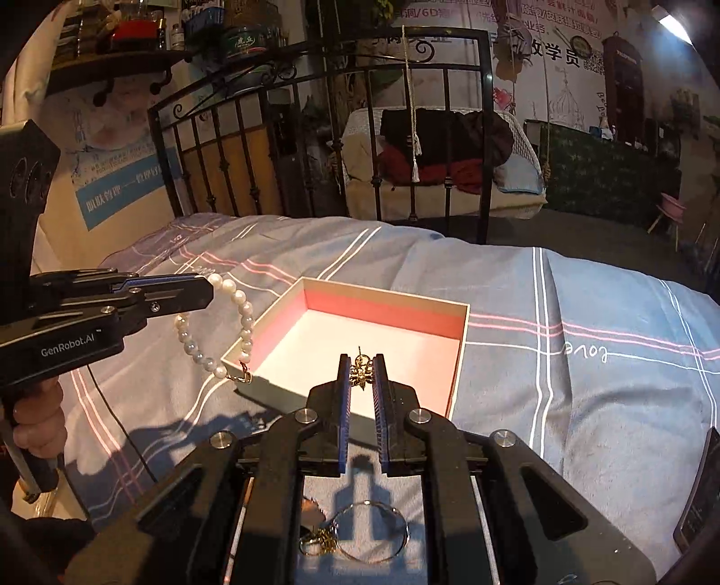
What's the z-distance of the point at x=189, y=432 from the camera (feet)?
I'd say 0.7 ft.

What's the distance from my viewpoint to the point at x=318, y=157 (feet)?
I'd say 6.9 ft.

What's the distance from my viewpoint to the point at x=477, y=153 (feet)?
Around 4.0 ft.

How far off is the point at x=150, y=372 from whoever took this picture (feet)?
It's roughly 0.9 ft from the lens.

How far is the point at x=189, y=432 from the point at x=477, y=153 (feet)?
roughly 5.0 ft

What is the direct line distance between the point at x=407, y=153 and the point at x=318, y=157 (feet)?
About 3.6 ft.

